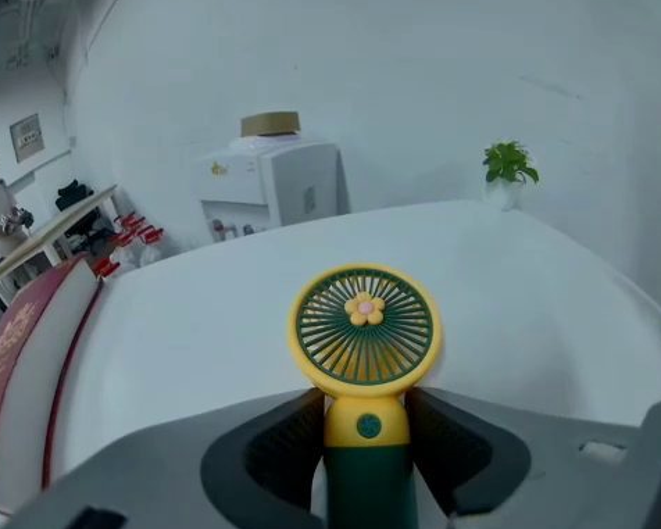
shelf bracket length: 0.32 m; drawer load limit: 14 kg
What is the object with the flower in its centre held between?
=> The handheld fan is held between the two black gripper fingers.
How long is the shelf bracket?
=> The shelf bracket is 0.32 m long.
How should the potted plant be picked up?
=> Grip it gently by its white pot and keep it upright, so the leaves aren't crushed.
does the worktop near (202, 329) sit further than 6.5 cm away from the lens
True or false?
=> True
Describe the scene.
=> A gripper with black fingers holds a yellow and green handheld fan over a white table. A small potted plant stands at the far edge of the table, and a thick red-covered book is at the left. Behind the table are a white water dispenser, some bottles with red tops and a plain pale wall.
